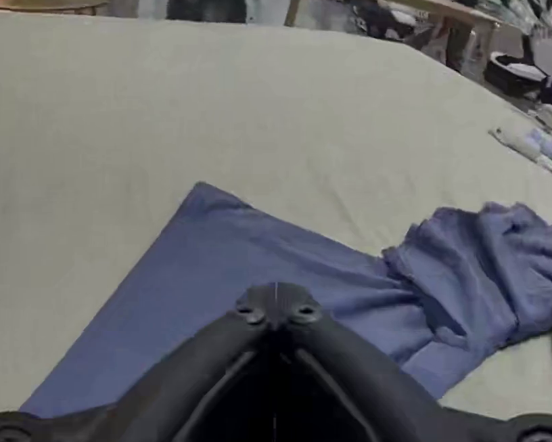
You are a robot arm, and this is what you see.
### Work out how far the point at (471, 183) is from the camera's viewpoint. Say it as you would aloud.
Five hundred sixty-one millimetres

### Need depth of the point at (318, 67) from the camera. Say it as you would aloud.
Eight hundred forty-one millimetres

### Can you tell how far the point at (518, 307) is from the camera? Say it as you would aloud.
Three hundred forty-two millimetres

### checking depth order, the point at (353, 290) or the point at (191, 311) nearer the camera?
The point at (191, 311)

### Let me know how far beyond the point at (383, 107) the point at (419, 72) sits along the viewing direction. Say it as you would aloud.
Two hundred eighty-one millimetres

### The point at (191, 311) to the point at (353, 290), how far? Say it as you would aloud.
One hundred forty-six millimetres

